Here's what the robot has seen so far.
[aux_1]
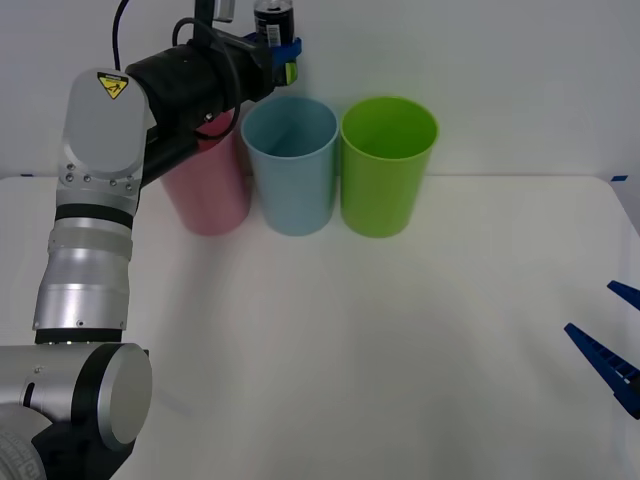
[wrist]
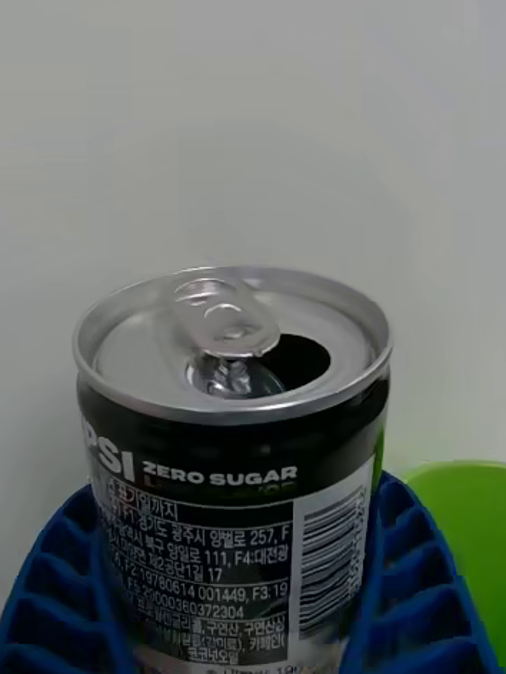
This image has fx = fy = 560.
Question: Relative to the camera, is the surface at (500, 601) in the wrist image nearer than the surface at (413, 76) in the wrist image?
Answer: No

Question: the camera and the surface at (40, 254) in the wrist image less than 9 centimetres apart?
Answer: No

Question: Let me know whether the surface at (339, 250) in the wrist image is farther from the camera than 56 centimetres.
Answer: No

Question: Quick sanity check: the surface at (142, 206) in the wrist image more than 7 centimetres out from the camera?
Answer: Yes

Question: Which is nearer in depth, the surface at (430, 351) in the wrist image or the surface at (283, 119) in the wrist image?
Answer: The surface at (283, 119) in the wrist image

